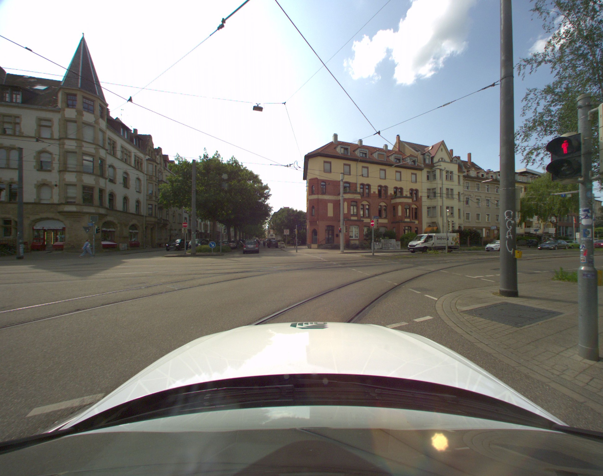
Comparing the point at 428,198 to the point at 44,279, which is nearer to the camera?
the point at 44,279

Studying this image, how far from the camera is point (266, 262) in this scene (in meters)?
14.9

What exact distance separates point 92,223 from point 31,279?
73.9 feet

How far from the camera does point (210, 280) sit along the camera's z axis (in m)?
8.17

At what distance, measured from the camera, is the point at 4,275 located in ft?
32.3

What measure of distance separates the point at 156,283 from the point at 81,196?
2721 cm

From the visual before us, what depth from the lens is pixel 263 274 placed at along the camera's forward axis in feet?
32.0

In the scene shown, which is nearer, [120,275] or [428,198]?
[120,275]

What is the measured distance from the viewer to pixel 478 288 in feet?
22.7

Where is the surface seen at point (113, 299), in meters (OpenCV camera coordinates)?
(-4.90, 1.58, 5.75)

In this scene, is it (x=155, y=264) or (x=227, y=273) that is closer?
(x=227, y=273)

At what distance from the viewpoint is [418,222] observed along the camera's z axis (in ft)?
137

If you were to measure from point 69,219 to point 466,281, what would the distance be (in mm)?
36562

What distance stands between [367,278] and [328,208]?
89.5 ft

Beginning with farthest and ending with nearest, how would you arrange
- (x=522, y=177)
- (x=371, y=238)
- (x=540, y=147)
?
(x=522, y=177), (x=371, y=238), (x=540, y=147)

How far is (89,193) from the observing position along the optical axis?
26.0m

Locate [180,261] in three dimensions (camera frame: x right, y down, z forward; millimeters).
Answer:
(-8730, 1720, 15740)

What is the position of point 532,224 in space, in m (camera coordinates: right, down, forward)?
(55.35, -2.83, 55.17)

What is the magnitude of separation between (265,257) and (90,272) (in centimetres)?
1069

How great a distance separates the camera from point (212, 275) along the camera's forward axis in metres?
9.65

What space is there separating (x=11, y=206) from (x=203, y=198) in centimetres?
1995

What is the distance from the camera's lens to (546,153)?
9.81 ft

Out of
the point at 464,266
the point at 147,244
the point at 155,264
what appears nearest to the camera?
the point at 464,266
